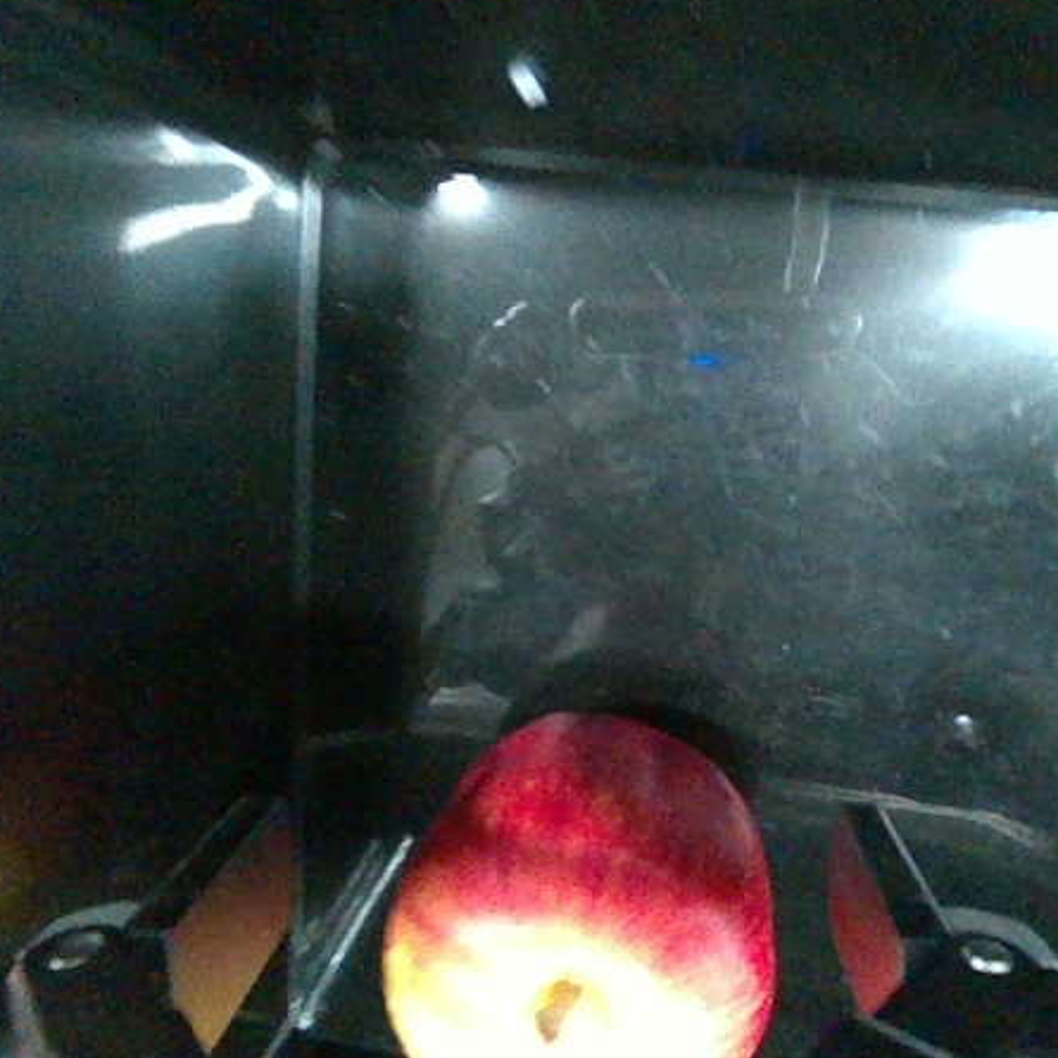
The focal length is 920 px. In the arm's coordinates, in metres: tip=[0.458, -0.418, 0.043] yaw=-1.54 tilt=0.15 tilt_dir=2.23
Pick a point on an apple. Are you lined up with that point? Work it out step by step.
Apple: pixel (581, 918)
Where the gripper would land: (560, 855)
Error right in the picture ≈ 0.006 m
Error up in the picture ≈ -0.003 m
Picture right, in the arm's axes = (cos(yaw), sin(yaw)) = (cos(-1.54), sin(-1.54)) = (0.031, -1.000)
Picture up, in the arm's axes = (-sin(yaw), cos(yaw)) = (1.000, 0.031)
Move = error right × picture right + error up × picture up = 0.006 × (0.031, -1.000) + (-0.003) × (1.000, 0.031) = (-0.003, -0.006) m
Goal = tip + move = (0.458, -0.418) + (-0.003, -0.006) = (0.455, -0.424) m
Length of the move = √((-0.003)² + (-0.006)²) = 0.007 m
Lined up (within 0.02 m)? 0.007 < 0.02, so yes
